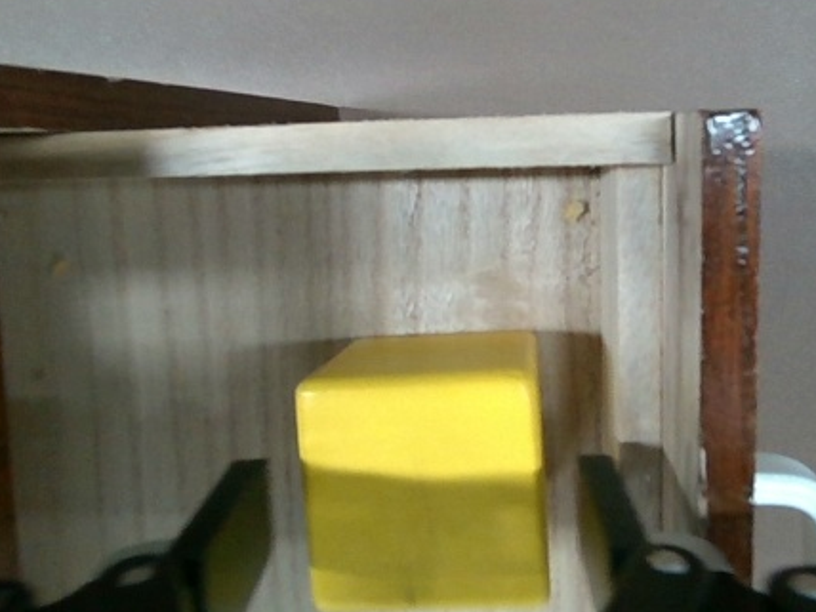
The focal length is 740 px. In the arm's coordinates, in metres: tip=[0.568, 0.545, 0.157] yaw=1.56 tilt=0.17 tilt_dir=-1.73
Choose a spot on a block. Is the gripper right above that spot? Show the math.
Block: pixel (422, 468)
Going straight down, the gripper lands at: (423, 487)
Offset right in the image ≈ 0.004 m
Offset up in the image ≈ 0.011 m
Image right, in the arm's axes = (cos(yaw), sin(yaw)) = (cos(1.56), sin(1.56)) = (0.011, 1.000)
Image up, in the arm's axes = (-sin(yaw), cos(yaw)) = (-1.000, 0.011)
Move = offset right × image right + offset up × image up = 0.004 × (0.011, 1.000) + 0.011 × (-1.000, 0.011) = (-0.011, 0.004) m
Target = tip + move = (0.568, 0.545) + (-0.011, 0.004) = (0.557, 0.549) m
Length of the move = √((-0.011)² + 0.004²) = 0.012 m
Lined up (within 0.02 m)? 0.012 < 0.02, so yes
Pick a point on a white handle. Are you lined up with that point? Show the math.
White handle: pixel (805, 494)
Going straight down, the gripper lands at: (423, 487)
Offset right in the image ≈ 0.083 m
Offset up in the image ≈ -0.001 m
Image right, in the arm's axes = (cos(yaw), sin(yaw)) = (cos(1.56), sin(1.56)) = (0.011, 1.000)
Image up, in the arm's axes = (-sin(yaw), cos(yaw)) = (-1.000, 0.011)
Move = offset right × image right + offset up × image up = 0.083 × (0.011, 1.000) + (-0.001) × (-1.000, 0.011) = (0.002, 0.083) m
Target = tip + move = (0.568, 0.545) + (0.002, 0.083) = (0.570, 0.628) m
Length of the move = √(0.002² + 0.083²) = 0.083 m
Lined up (within 0.02 m)? 0.083 ≥ 0.02, so no
